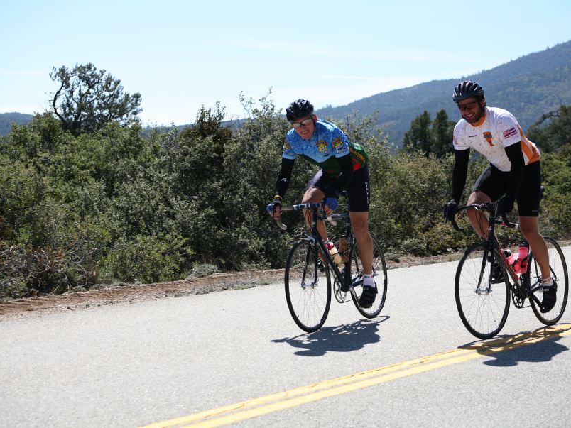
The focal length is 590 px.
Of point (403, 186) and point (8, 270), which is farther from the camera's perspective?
point (403, 186)

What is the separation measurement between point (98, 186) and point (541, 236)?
19.7 metres

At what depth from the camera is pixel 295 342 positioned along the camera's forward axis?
512 cm

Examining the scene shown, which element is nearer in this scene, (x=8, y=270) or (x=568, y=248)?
(x=8, y=270)

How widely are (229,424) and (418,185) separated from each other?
15.3 meters

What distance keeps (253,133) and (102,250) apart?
6893 millimetres

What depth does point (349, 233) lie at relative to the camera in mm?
6078

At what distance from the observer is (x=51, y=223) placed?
10801 mm

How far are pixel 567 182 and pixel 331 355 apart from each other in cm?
2405

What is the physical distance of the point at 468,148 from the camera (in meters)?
5.43

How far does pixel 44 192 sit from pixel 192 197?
6.70 m

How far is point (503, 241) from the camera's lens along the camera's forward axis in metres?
14.7

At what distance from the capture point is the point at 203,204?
17.3 m

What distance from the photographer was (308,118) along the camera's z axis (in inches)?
214

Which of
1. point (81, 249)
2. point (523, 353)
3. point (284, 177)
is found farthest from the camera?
point (81, 249)

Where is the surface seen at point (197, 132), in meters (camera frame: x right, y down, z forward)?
(-2.78, -2.59, 18.70)

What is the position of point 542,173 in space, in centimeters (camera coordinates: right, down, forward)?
(1423, -224, 3221)

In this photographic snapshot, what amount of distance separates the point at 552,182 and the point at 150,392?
29602 millimetres

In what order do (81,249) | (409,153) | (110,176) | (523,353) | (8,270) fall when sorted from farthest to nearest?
(110,176), (409,153), (81,249), (8,270), (523,353)

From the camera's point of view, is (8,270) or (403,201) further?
(403,201)

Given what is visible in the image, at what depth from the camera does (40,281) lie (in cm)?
851

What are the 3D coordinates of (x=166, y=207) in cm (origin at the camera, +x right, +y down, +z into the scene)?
(-345, -19, 1711)

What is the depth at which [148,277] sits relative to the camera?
40.1ft
